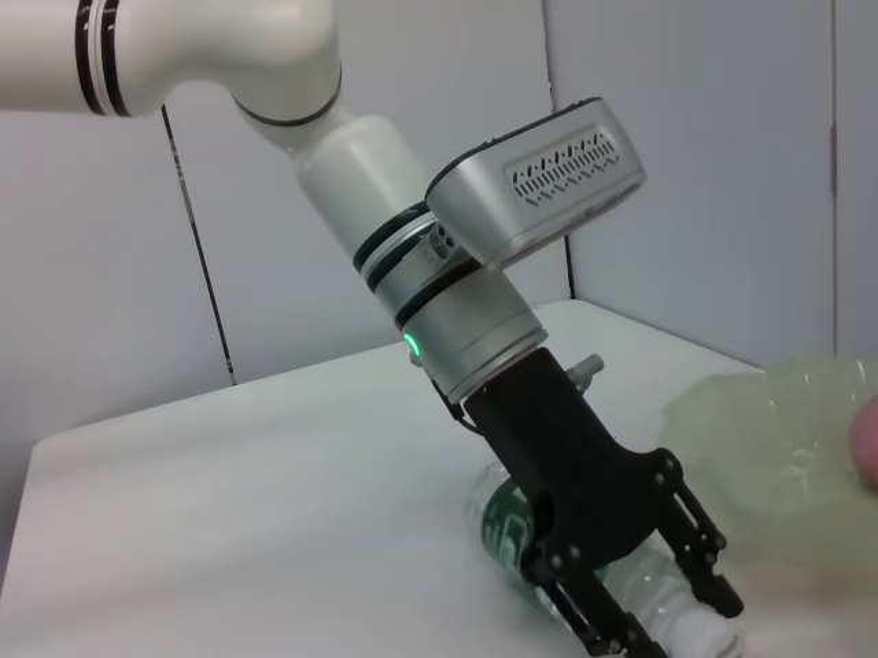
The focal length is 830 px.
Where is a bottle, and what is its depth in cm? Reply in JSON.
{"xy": [645, 581], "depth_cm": 37.7}
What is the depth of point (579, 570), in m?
0.340
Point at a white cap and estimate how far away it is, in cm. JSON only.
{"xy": [703, 634], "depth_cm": 35.8}
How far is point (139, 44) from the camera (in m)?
0.352
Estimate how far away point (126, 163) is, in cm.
82.6
